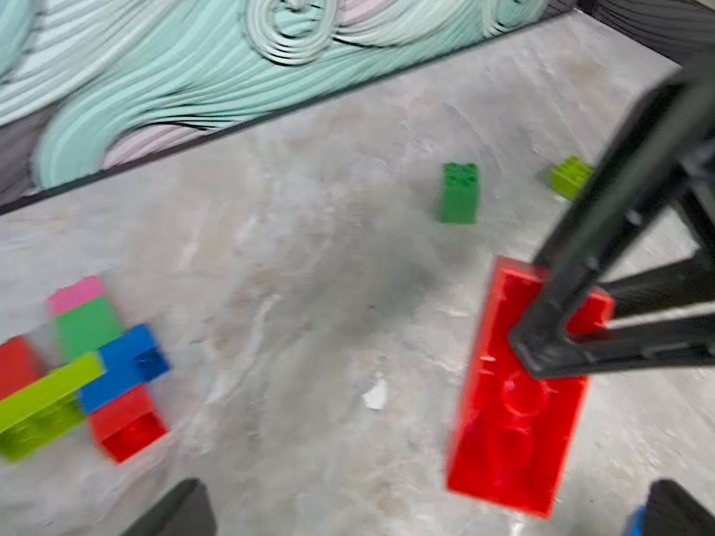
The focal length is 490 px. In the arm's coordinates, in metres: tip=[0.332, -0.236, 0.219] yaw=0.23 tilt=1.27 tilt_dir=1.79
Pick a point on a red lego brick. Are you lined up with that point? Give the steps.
Red lego brick: at (514, 411)
Going straight down, the gripper lands: below the image
Offset right in the image ≈ 0.028 m
Offset up in the image ≈ 0.033 m
Image right, in the arm's axes = (cos(yaw), sin(yaw)) = (cos(0.23), sin(0.23)) = (0.974, 0.228)
Image up, in the arm's axes = (-sin(yaw), cos(yaw)) = (-0.228, 0.974)
Move = offset right · image right + offset up · image up = 0.028 · (0.974, 0.228) + 0.033 · (-0.228, 0.974) = (0.020, 0.039) m
Target = tip + move = (0.332, -0.236) + (0.020, 0.039) = (0.352, -0.197) m
Distance to move = √(0.020² + 0.039²) = 0.044 m
Lined up (within 0.02 m)? 0.044 ≥ 0.02, so no
